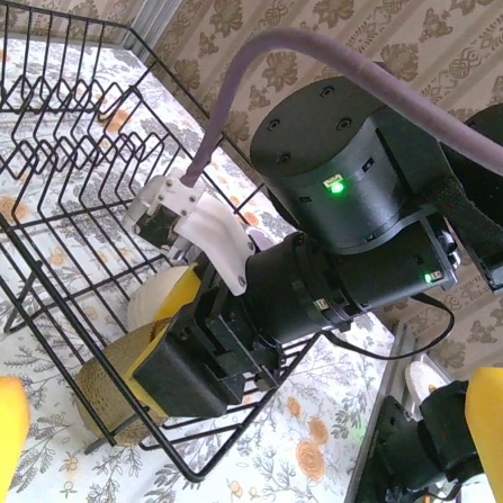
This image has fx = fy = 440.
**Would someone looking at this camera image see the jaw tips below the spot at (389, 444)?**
no

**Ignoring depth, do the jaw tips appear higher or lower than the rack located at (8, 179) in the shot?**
lower

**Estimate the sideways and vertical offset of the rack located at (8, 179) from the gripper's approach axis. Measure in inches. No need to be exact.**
9 inches left / 3 inches down

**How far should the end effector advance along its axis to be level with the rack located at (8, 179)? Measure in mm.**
352 millimeters

